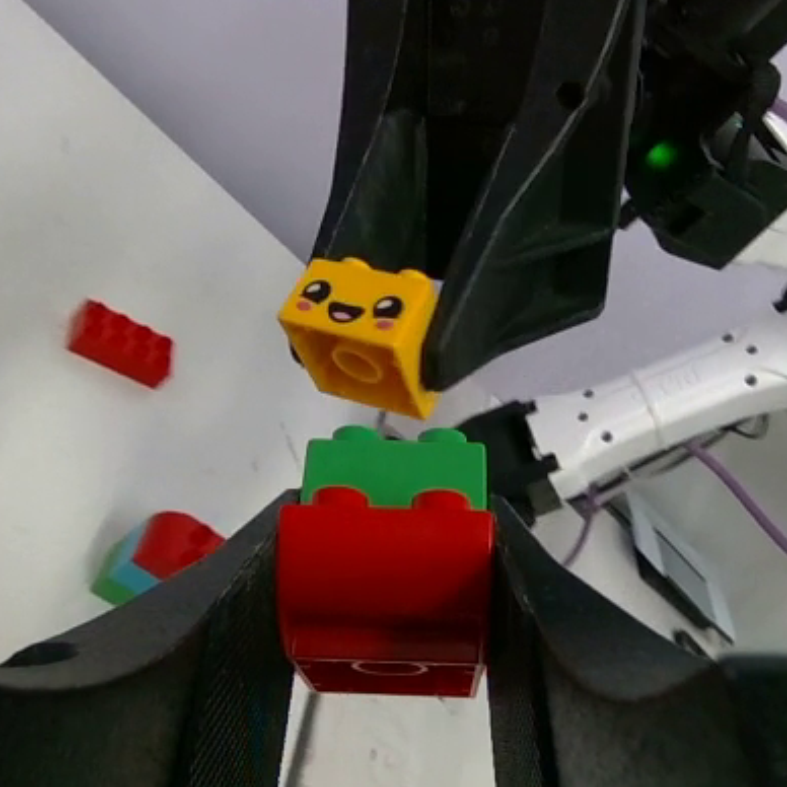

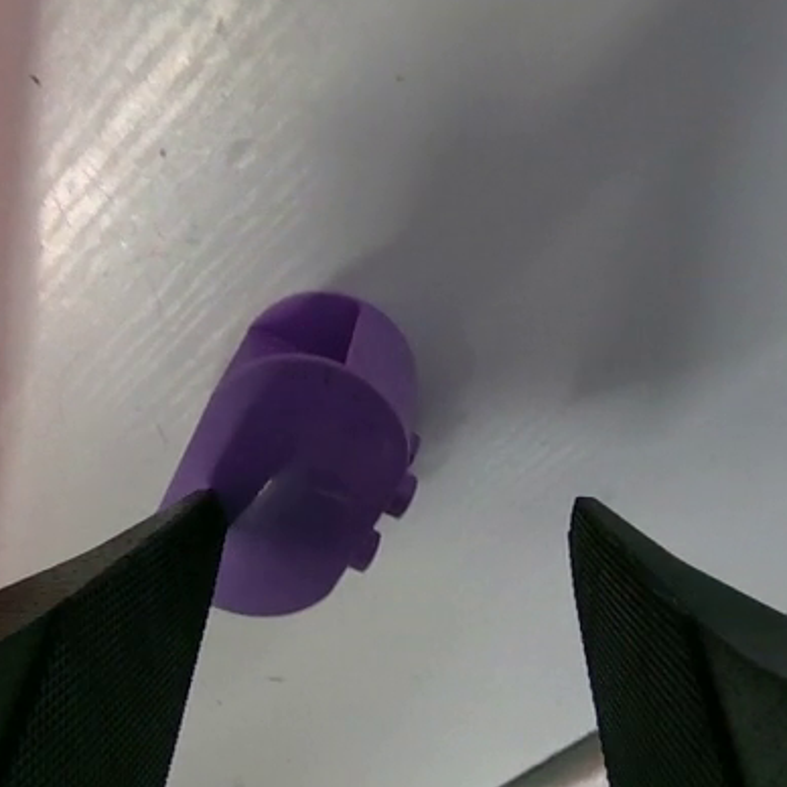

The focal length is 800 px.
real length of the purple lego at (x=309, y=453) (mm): 68
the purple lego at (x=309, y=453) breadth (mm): 44
